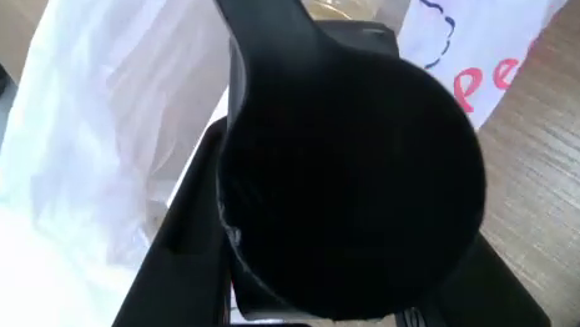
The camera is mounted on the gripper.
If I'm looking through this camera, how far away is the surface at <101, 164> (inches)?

9.1 inches

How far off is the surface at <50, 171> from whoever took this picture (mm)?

212 millimetres

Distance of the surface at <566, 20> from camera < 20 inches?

Yes

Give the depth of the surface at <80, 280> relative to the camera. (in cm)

22.0 centimetres

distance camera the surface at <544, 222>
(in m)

0.208 metres

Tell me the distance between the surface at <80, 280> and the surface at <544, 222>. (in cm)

24.3 centimetres

